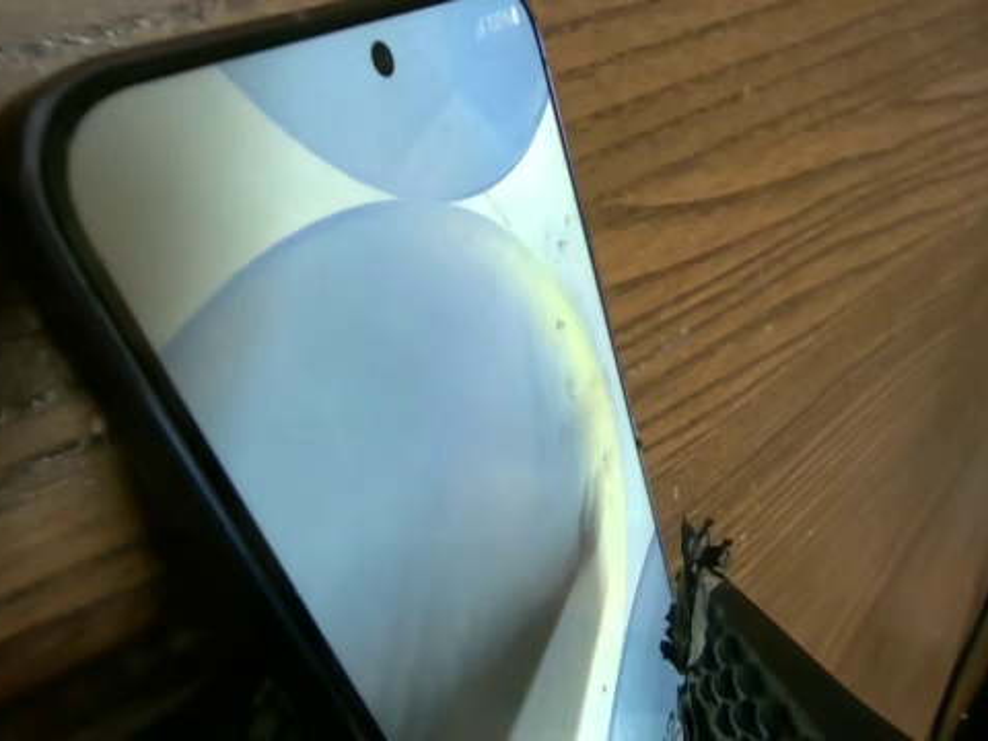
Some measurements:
Question: The phone at (278, 186): nearer than 3.7 cm to the end effector's fingertips? Reply YES or NO.
Answer: NO

